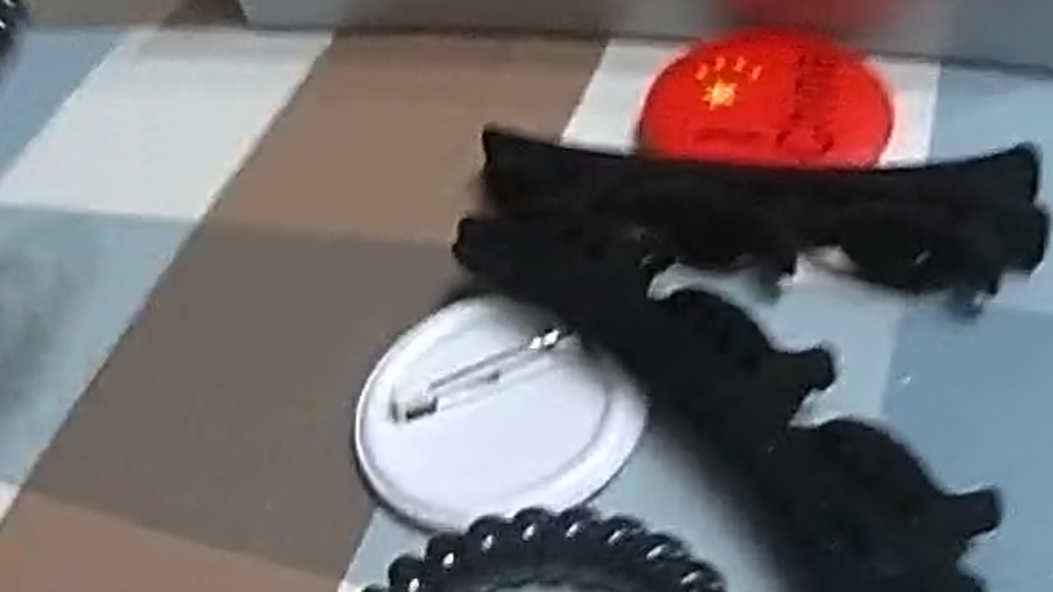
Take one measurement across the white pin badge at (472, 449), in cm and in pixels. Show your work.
Actual span ~ 3.5 cm
Endpoints: (413, 526), (562, 334)
Span in the image = sqrt((562 - 413)**2 + (526 - 334)**2) = 243 px
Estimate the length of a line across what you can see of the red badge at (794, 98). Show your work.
Actual span ~ 4.2 cm
Endpoints: (649, 87), (896, 107)
Span in the image = sqrt((896 - 649)**2 + (107 - 87)**2) = 248 px
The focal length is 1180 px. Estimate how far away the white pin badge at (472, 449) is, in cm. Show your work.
Distance = focal length * actual span / span in the image = 1180 * 3.5 / 243 = 17.0 cm
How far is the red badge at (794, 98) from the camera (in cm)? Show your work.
Distance = focal length * actual span / span in the image = 1180 * 4.2 / 248 = 20.0 cm
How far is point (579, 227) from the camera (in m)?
0.17
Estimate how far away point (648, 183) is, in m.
0.18
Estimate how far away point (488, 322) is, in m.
0.17
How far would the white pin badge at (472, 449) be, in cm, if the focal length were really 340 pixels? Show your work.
Distance = focal length * actual span / span in the image = 340 * 3.5 / 243 = 4.9 cm
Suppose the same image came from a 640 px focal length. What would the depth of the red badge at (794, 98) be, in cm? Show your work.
Distance = focal length * actual span / span in the image = 640 * 4.2 / 248 = 10.8 cm
